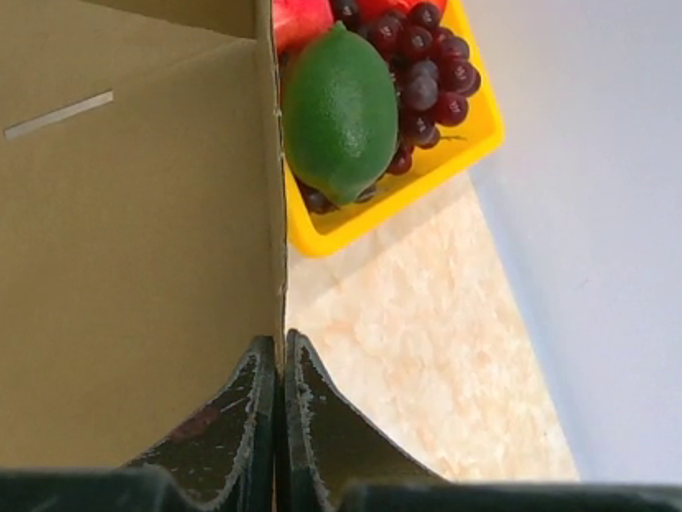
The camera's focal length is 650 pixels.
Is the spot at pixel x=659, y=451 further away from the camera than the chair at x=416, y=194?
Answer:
This photo doesn't show any chair.
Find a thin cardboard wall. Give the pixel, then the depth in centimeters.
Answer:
x=84, y=272, 21cm
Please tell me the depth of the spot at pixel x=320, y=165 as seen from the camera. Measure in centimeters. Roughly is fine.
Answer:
about 33cm
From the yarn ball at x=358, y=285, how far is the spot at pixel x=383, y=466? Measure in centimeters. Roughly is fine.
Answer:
I don't see the yarn ball anywhere in the frame.
